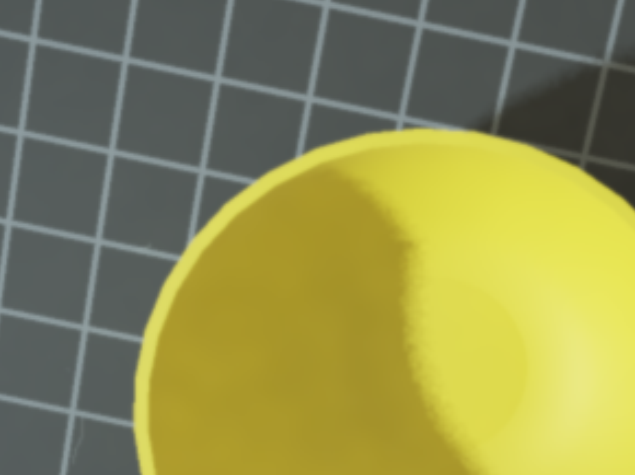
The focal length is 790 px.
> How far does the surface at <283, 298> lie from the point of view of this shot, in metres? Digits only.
0.219
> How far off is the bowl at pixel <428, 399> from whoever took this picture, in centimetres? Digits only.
22.5
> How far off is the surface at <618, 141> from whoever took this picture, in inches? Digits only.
8.2
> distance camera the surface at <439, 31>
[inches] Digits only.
8.5
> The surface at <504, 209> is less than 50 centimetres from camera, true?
yes
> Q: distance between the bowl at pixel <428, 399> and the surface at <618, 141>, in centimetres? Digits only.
9.1
